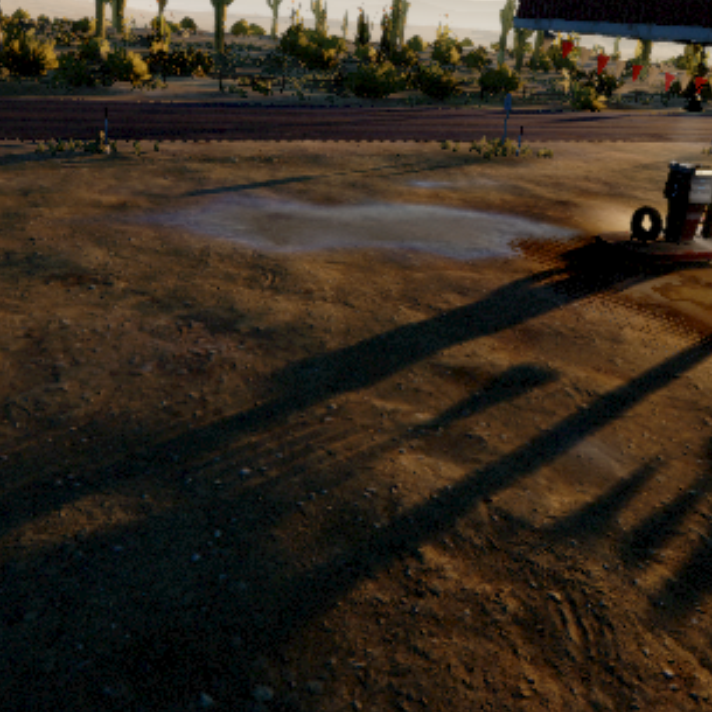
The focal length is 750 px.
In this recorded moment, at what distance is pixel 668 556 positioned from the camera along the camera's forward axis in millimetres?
6367

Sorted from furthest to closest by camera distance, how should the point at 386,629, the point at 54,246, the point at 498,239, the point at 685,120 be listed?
the point at 685,120 > the point at 498,239 > the point at 54,246 > the point at 386,629

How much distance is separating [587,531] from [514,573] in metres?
0.89

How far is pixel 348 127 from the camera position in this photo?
2492 centimetres

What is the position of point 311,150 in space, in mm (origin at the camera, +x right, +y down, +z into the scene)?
(-1259, -5921, 20744)

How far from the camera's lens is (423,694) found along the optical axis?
198 inches

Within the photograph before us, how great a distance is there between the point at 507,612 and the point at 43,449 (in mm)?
4326

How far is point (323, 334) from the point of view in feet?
31.6

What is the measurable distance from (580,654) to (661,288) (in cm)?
862

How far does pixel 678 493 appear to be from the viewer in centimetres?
714

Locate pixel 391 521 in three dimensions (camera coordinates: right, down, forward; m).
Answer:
(0.29, 1.32, 6.43)

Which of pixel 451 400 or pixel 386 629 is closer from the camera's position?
pixel 386 629

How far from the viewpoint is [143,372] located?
8.42m

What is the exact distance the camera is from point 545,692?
16.7 feet

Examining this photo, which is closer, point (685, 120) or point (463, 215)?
point (463, 215)

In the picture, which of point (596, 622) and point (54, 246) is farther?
point (54, 246)

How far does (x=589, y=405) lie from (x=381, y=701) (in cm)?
460

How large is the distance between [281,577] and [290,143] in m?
17.7

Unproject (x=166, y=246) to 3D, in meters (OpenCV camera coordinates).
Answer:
(-3.19, -1.90, 12.49)

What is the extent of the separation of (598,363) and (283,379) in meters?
4.04

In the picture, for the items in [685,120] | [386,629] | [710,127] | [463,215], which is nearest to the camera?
[386,629]

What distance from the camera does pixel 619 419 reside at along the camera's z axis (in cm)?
832

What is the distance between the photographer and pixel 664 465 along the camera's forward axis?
7.56 m
